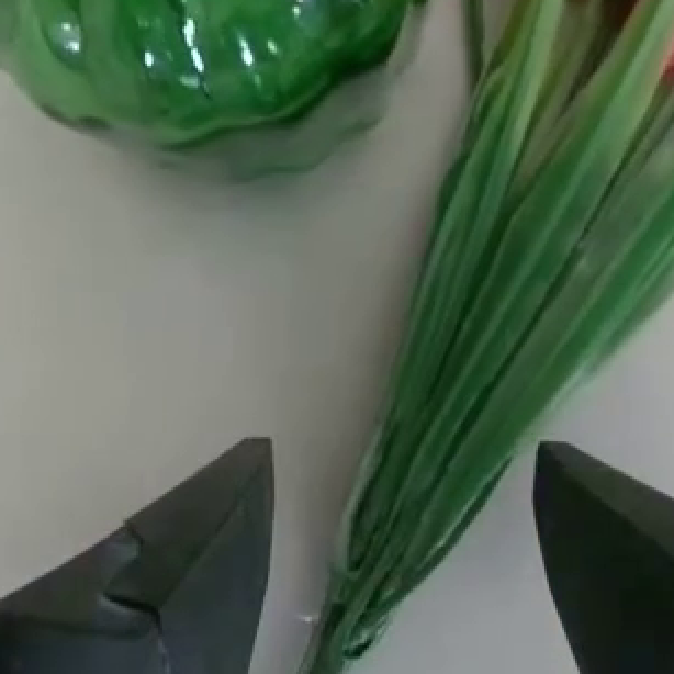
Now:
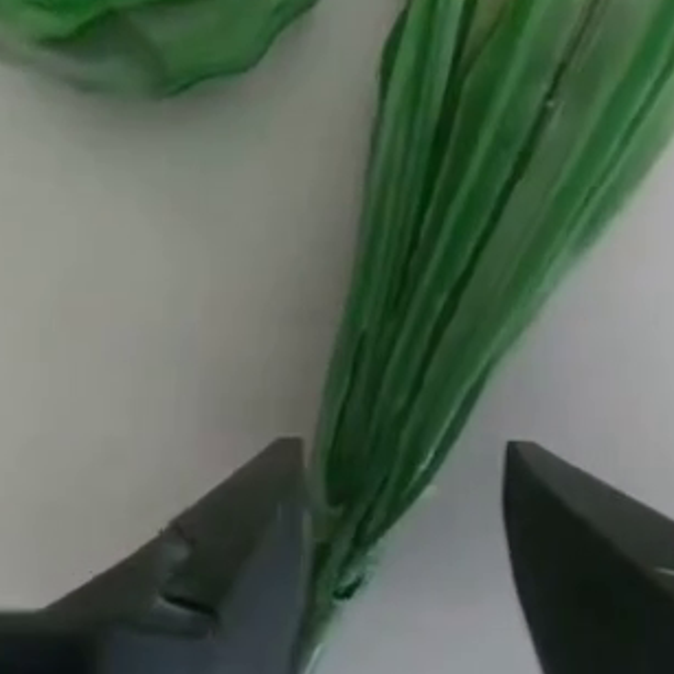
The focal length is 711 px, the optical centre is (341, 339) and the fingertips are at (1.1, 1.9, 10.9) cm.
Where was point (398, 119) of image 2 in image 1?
[451, 242]
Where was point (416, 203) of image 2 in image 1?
[458, 310]
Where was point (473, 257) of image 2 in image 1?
[503, 366]
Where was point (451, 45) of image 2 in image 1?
[502, 188]
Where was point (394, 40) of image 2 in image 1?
[452, 177]
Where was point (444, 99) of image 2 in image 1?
[492, 230]
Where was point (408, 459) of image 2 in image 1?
[427, 536]
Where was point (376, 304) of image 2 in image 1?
[414, 391]
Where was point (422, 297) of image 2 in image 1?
[455, 394]
